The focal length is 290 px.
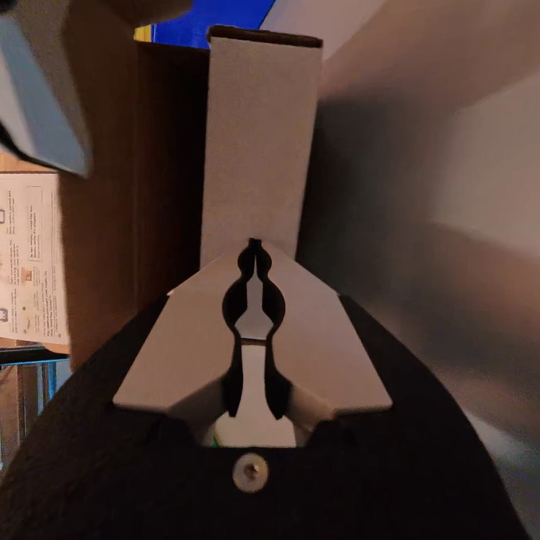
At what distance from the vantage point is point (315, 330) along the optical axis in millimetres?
85

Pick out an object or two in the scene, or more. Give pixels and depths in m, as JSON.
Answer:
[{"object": "white box panel", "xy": [263, 135], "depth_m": 0.125}]

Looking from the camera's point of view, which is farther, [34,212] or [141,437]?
[34,212]

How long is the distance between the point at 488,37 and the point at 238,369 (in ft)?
0.463

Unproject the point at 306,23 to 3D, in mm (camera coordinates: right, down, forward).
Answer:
(27, -182, 221)

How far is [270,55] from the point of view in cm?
11.6

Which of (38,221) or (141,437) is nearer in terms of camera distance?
(141,437)

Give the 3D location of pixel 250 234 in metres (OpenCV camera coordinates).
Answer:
(-0.010, -0.017, 0.138)

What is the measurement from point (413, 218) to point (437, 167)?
22mm

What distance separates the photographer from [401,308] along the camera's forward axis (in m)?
0.141

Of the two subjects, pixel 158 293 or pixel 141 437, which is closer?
pixel 141 437

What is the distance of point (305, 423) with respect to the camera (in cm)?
7.1

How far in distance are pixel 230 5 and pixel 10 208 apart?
1.591ft

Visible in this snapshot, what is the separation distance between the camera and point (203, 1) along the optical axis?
0.263 meters

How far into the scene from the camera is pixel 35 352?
0.765 metres

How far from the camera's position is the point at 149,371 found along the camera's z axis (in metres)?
0.070

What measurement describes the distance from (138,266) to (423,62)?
163 millimetres

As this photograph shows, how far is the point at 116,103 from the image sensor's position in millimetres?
122
